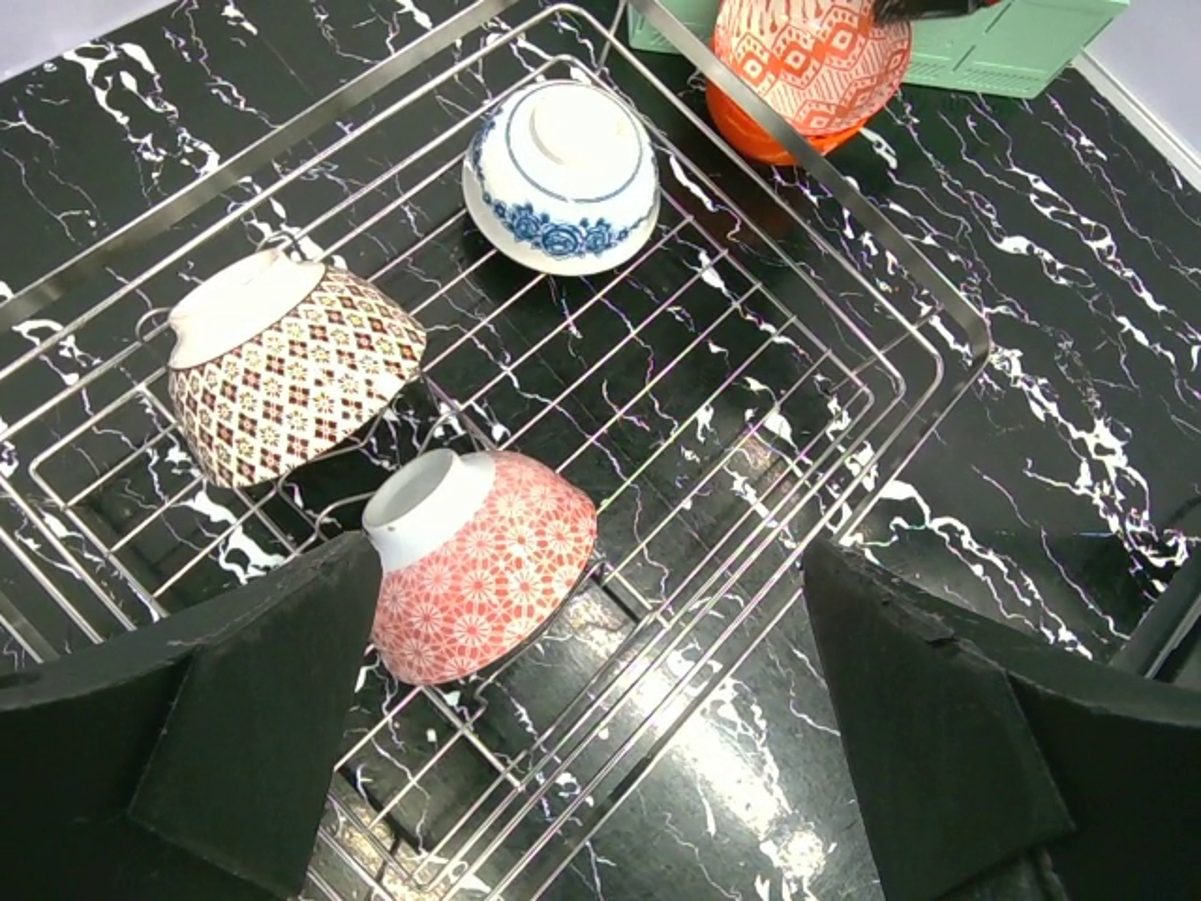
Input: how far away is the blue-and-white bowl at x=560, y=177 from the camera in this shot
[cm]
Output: It's about 38 cm away.
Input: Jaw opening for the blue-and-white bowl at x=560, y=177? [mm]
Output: Something like 108 mm.
